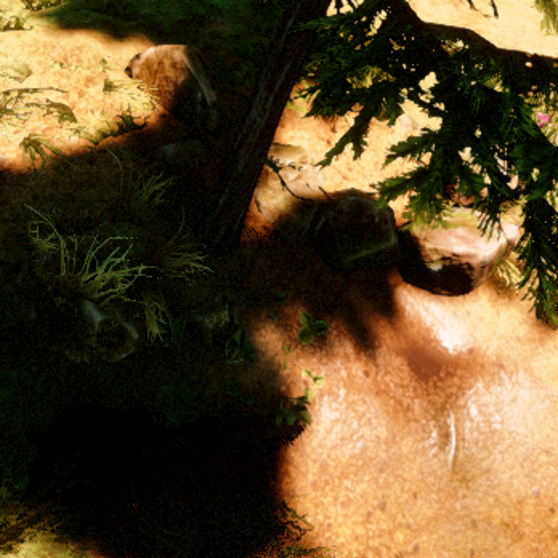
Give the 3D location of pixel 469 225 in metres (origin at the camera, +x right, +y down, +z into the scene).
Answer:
(0.95, -0.27, 2.54)

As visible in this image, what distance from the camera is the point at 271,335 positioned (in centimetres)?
199

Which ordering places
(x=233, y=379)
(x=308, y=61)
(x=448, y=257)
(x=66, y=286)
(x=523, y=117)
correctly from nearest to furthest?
(x=523, y=117) → (x=66, y=286) → (x=233, y=379) → (x=448, y=257) → (x=308, y=61)

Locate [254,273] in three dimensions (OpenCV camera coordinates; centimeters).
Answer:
(-10, -3, 204)

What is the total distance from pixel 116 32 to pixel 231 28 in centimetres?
67

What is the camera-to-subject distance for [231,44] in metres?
2.78

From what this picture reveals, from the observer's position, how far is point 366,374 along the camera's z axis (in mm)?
2183

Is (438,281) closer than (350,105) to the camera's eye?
No

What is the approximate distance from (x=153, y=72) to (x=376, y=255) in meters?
1.32

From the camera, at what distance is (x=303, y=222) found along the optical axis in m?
2.20

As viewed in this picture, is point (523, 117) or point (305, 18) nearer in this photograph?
point (523, 117)

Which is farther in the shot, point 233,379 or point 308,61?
point 308,61

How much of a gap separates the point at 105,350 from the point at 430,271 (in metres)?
1.50

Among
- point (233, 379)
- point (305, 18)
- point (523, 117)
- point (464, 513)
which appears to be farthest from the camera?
point (464, 513)

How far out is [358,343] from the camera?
2.21 m

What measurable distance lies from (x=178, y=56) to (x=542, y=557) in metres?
2.62

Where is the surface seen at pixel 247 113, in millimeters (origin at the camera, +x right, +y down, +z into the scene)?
(-97, -523, 1575)

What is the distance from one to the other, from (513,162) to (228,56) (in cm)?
200

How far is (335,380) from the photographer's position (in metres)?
2.09

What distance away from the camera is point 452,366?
2416mm

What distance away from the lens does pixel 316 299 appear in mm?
2176

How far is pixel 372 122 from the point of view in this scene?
2.81 meters

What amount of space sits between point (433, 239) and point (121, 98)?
5.13ft
